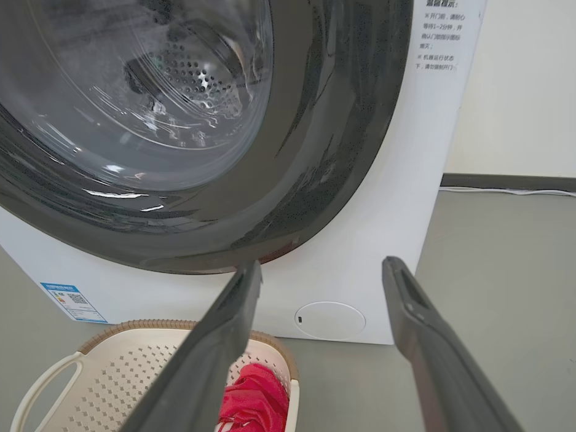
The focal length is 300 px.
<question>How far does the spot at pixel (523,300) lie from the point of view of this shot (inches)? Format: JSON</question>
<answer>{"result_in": 20}</answer>
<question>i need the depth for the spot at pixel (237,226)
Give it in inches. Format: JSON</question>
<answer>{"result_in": 12}</answer>
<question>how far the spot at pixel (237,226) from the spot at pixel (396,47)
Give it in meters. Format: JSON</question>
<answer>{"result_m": 0.21}</answer>
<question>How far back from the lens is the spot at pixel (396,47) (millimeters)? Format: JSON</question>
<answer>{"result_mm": 175}</answer>
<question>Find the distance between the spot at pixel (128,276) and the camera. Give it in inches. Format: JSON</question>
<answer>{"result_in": 18}</answer>
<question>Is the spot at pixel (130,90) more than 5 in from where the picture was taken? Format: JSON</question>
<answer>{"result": true}</answer>
